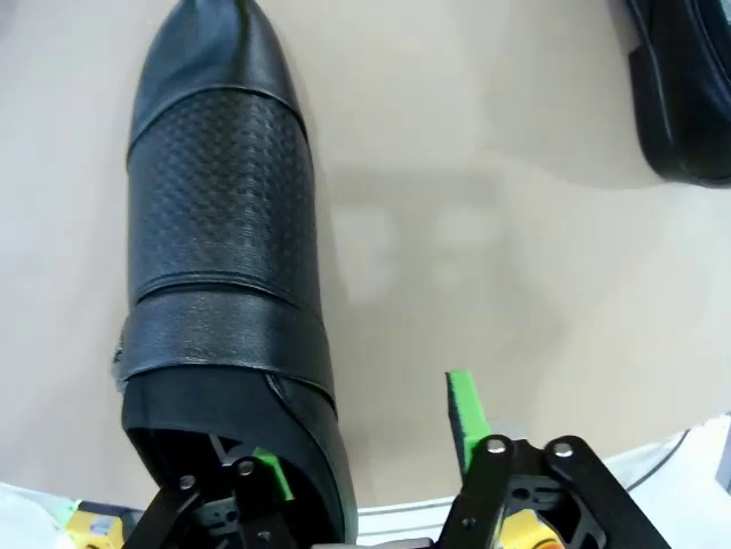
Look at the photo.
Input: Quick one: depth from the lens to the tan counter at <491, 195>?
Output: About 7.5 in from the camera.
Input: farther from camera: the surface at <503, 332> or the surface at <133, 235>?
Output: The surface at <503, 332> sits farther back.
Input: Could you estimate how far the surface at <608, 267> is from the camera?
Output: Close to 7.9 in.
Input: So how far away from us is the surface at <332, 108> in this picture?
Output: Around 7.1 in.
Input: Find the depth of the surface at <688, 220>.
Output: Estimated at 7.8 in.
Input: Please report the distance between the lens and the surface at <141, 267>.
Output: I'd say 4.9 in.
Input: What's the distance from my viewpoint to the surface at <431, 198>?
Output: It's about 7.4 in away.
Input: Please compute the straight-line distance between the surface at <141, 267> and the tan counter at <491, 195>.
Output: roughly 6.1 in
